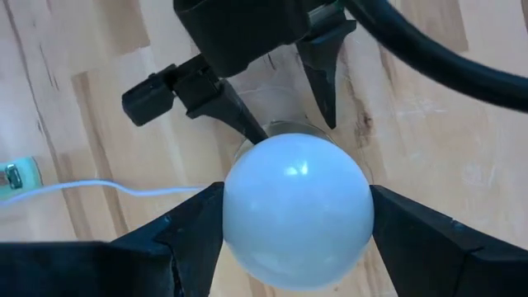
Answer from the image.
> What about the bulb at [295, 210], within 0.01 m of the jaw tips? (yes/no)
no
